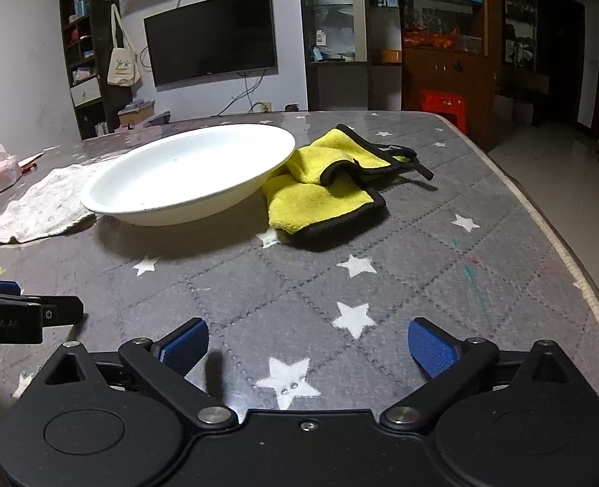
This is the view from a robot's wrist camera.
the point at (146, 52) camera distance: 2.10 metres
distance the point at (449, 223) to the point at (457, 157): 0.18 metres
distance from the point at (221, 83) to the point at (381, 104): 1.24 metres
